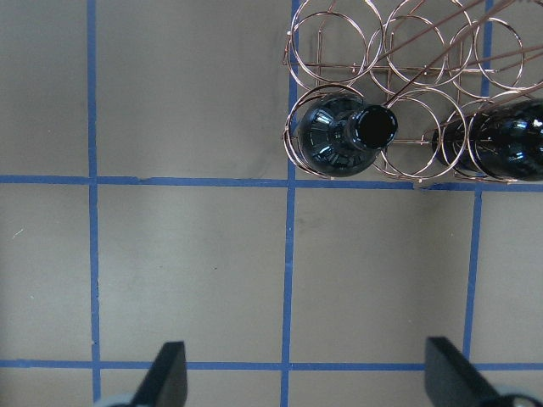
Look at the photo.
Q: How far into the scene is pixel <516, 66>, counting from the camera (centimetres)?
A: 48.2 cm
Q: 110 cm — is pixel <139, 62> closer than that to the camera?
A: yes
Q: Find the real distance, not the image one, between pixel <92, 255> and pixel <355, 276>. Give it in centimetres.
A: 33.5 cm
